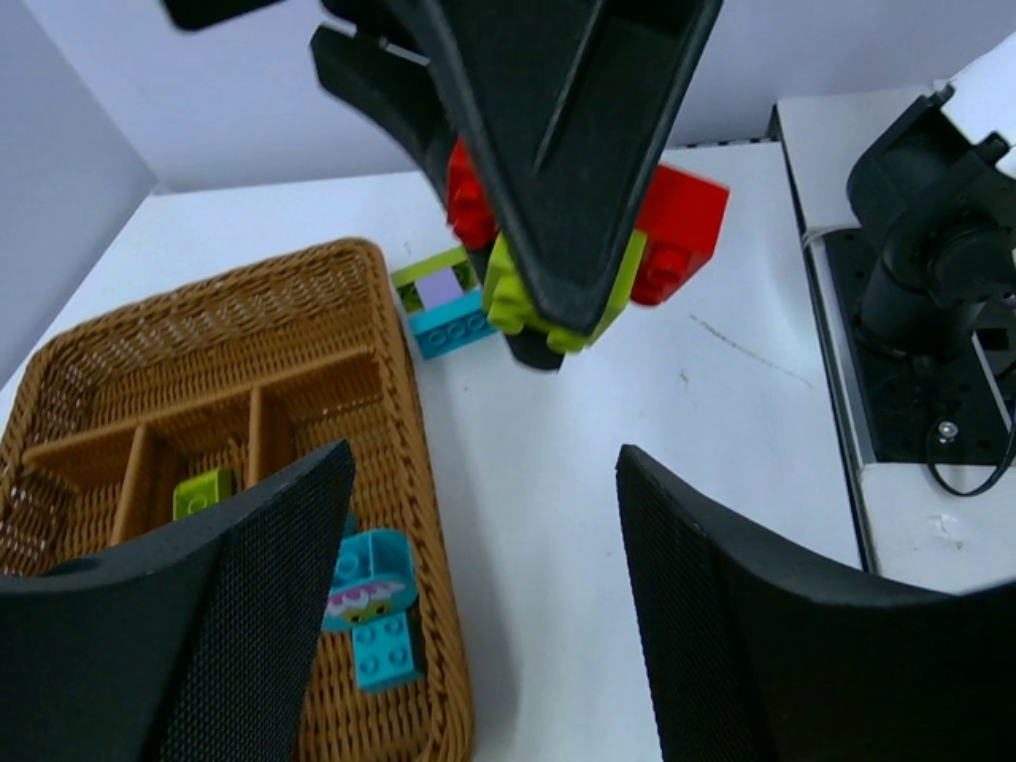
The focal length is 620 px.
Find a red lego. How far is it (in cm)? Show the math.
Position in the image: (686, 205)
Edge pixels: (654, 305), (694, 176)
Size in the image = √((694 − 654)² + (305 − 176)²) = 135 px
Real size ≈ 3.3 cm
Depth = focal length × real size / size in the image = 620 × 3.3 / 135 = 15.2 cm
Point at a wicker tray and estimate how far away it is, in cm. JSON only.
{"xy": [259, 364], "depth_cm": 50.6}
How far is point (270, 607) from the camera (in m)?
0.102
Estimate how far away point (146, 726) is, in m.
0.070
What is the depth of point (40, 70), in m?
0.606
